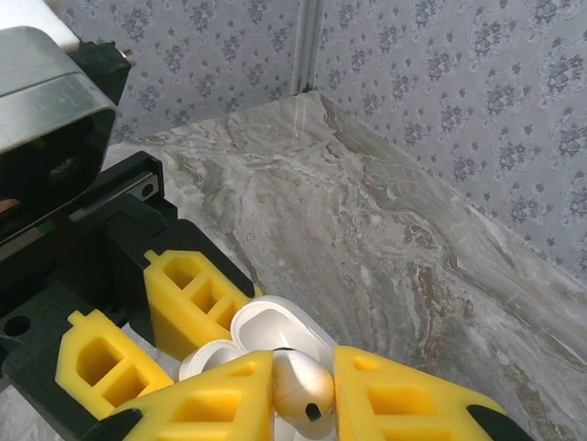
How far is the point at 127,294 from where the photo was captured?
142mm

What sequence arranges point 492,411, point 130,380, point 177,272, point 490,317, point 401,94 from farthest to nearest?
point 401,94
point 490,317
point 177,272
point 130,380
point 492,411

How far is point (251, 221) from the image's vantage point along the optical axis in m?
0.555

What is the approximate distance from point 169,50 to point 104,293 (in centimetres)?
63.3

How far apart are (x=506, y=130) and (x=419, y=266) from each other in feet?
0.804

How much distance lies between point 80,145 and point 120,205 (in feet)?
0.172

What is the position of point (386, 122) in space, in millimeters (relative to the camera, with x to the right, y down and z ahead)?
(183, -191, 740)

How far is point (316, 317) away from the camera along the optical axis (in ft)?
1.498

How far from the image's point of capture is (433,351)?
1.438 ft

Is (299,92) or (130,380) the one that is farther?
(299,92)

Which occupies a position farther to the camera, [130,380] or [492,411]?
[130,380]

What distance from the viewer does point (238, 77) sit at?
788 millimetres

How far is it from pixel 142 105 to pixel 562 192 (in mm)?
705

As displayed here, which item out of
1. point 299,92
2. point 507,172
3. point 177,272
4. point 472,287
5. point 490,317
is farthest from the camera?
point 299,92

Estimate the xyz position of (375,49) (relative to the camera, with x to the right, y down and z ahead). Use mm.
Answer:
(153, -317, 697)

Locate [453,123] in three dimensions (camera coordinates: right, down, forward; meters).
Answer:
(0.266, -0.160, 0.622)

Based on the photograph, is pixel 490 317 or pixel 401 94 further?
pixel 401 94

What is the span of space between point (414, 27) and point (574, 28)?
9.30 inches

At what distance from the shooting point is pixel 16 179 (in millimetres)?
75

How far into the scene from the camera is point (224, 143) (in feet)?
2.224

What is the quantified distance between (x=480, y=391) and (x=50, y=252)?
444 millimetres

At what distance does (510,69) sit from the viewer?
1.705 ft

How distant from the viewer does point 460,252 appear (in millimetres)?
551
